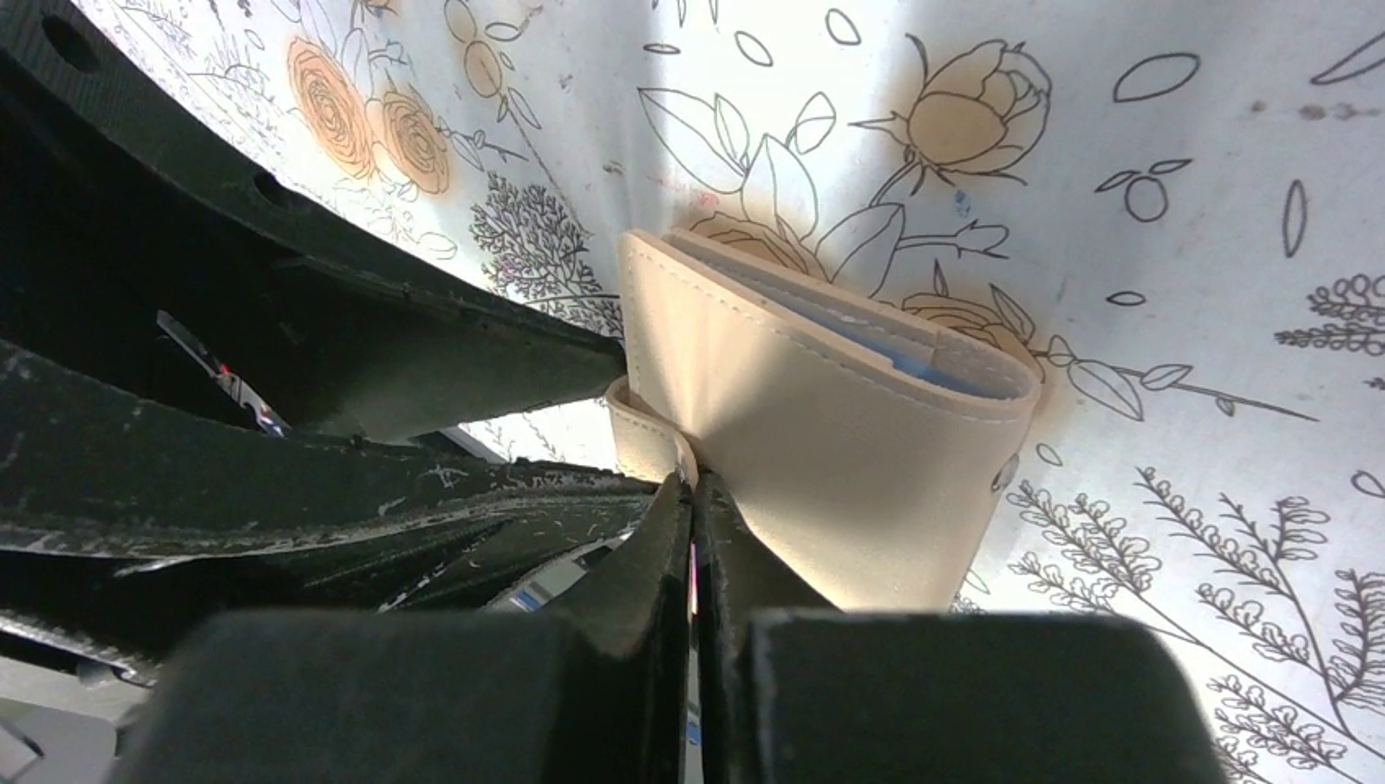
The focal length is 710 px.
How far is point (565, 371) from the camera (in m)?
0.161
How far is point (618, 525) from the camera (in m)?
0.147
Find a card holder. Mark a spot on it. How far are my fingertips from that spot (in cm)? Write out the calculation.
Where the fingertips would meet: pixel (695, 487), depth ≈ 14.9 cm
Card holder: pixel (853, 412), depth ≈ 11.6 cm
Ahead = object depth − fingertip depth = 11.6 − 14.9 = -3.3 cm
Right of the fingertips ≈ 2.6 cm
Down from the fingertips ≈ -1.6 cm
Distance = √(ahead² + right² + down²) = √((-3.3)² + 2.6² + (-1.6)²) = 4.5 cm
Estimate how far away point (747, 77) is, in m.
0.111
